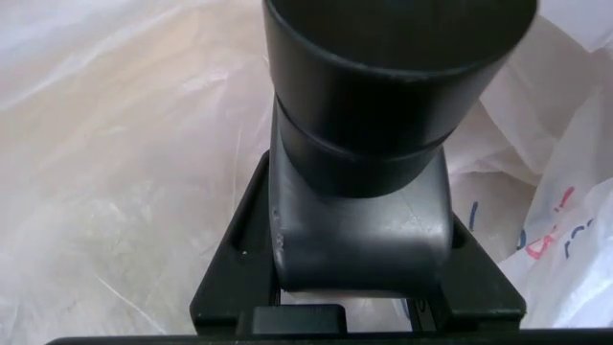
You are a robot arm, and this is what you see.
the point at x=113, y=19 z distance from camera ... 6.0 inches
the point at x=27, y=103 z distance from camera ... 5.4 inches
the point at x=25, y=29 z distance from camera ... 5.9 inches
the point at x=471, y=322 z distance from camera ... 2.7 inches
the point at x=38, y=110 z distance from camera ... 5.4 inches
